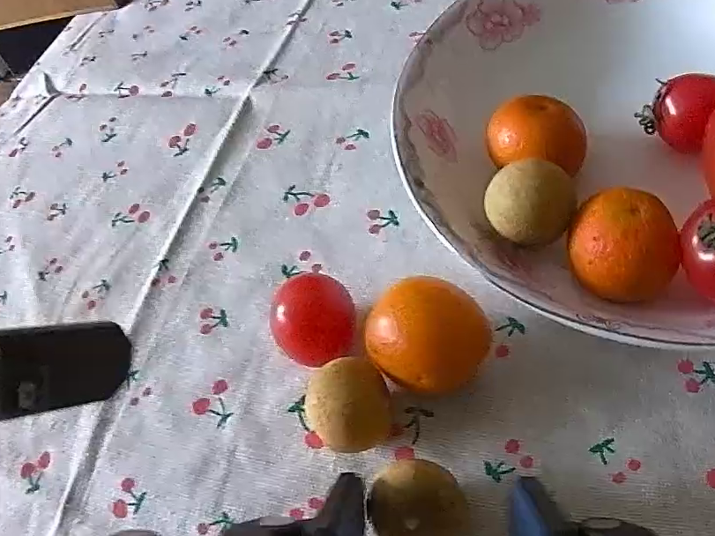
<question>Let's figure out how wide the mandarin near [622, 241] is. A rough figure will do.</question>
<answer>~3 cm</answer>
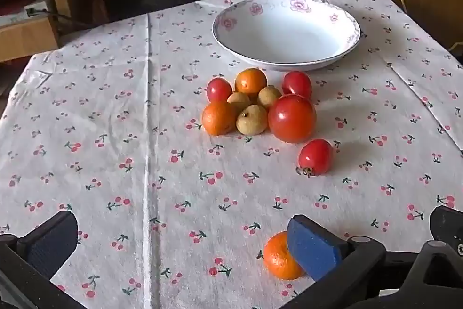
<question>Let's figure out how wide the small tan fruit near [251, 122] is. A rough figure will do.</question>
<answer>~3 cm</answer>
